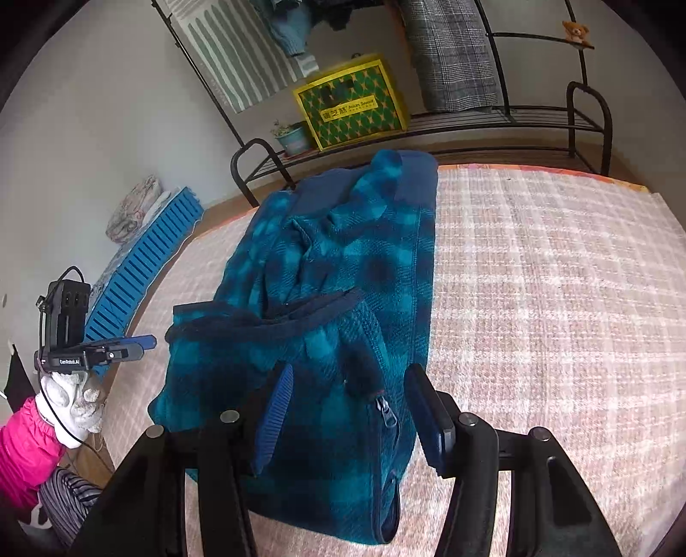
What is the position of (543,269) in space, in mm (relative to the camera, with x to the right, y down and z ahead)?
(191, -25, 200)

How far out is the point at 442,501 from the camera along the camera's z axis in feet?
0.421

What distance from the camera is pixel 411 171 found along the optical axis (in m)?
0.309

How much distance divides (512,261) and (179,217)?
2150 millimetres

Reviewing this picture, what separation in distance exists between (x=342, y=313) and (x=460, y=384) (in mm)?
103

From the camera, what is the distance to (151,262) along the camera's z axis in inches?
59.98

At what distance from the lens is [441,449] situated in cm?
6.7

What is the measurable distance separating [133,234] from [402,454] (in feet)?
7.859

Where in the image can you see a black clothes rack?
(572,121)

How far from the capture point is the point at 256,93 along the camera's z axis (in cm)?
75.6

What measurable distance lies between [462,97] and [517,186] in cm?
45.9

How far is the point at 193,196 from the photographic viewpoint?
1787mm

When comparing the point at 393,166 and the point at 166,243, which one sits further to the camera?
the point at 166,243

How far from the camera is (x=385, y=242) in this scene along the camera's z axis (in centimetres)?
24.5

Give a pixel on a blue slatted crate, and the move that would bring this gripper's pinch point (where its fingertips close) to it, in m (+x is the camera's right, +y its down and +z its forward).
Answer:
(146, 257), offset (-1.426, -0.308, 1.359)

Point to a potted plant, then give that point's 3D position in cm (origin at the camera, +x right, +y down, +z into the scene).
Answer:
(292,137), at (-20.9, -62.5, 89.8)

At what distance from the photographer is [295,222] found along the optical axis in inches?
11.03

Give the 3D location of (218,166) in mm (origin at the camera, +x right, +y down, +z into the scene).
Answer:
(-869, -883, 1508)

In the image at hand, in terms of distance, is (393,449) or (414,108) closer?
(393,449)

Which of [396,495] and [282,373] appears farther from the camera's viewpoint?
[396,495]

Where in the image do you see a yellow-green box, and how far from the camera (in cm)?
[352,107], 70.6 cm
